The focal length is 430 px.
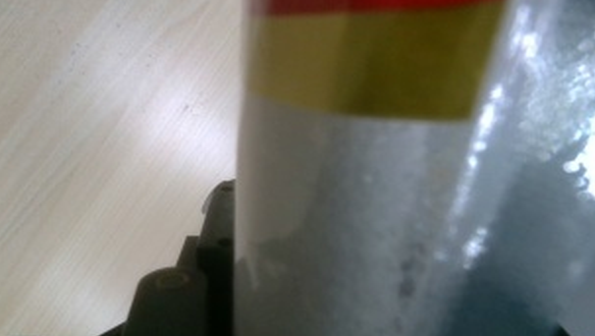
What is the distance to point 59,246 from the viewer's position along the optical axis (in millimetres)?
298

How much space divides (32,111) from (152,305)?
18.8 centimetres

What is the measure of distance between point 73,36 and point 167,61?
8.3 centimetres

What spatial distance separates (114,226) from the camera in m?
0.352

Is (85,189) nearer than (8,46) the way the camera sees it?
No

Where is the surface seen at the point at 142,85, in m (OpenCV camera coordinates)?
(-0.101, -0.054, 0.273)

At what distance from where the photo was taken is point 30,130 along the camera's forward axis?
0.701 feet

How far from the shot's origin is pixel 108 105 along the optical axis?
25.6 centimetres

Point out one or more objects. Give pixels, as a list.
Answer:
- bag [399,193]

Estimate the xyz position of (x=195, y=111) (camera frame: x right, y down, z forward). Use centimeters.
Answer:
(-8.6, -4.8, 35.5)

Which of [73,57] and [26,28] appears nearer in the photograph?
[26,28]

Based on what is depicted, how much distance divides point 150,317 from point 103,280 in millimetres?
378

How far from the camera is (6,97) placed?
191 millimetres

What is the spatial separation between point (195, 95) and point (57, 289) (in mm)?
194

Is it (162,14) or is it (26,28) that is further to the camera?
(162,14)

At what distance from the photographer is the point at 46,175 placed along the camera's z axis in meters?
0.244

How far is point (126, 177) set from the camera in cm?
32.3

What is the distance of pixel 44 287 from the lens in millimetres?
311
